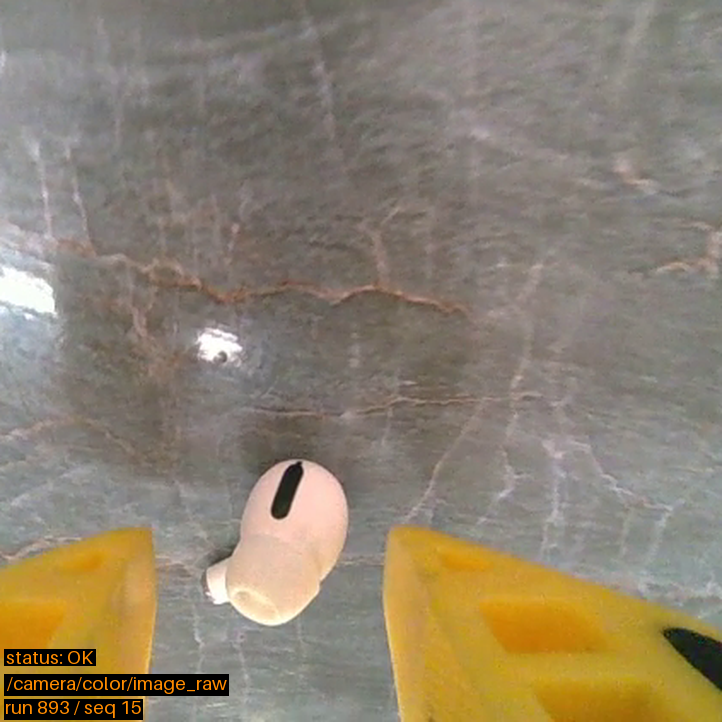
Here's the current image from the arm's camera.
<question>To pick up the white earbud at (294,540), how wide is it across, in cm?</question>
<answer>1.5</answer>
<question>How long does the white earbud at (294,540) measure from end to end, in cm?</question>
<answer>2.3</answer>
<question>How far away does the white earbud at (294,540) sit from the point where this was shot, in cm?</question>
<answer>9.0</answer>
